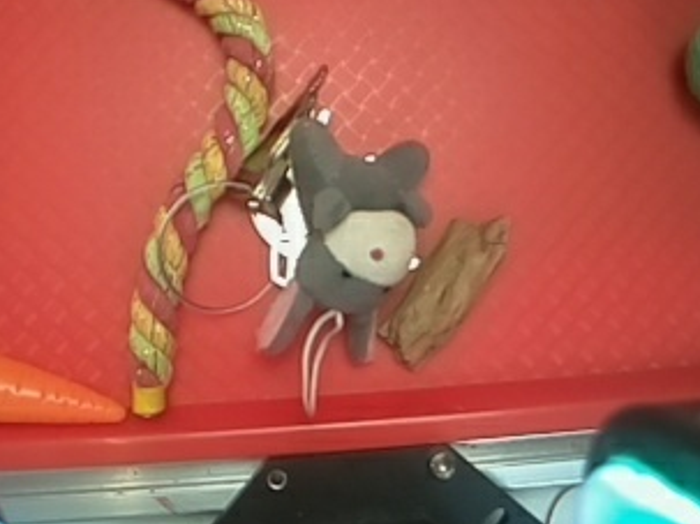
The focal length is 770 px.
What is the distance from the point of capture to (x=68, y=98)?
298 mm

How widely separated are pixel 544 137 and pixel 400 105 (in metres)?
0.06

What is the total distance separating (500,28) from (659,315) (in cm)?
13.3

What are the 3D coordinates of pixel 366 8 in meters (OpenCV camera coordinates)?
(0.007, -0.103, 0.308)

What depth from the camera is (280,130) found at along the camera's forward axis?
299mm

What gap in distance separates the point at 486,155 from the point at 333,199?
2.86 inches

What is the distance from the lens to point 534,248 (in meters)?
0.31

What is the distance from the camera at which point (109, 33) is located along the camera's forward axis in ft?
0.98

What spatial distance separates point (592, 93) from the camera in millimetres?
313

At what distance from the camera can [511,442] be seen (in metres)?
0.31

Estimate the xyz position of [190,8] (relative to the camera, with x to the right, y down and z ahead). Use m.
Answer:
(-0.064, -0.103, 0.303)

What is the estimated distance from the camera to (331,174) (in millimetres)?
279

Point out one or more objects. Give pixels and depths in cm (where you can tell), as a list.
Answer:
- grey plush mouse [347,238]: 27.4 cm
- braided rope toy [246,88]

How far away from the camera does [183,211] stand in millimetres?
291

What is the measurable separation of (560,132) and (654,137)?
1.57 inches
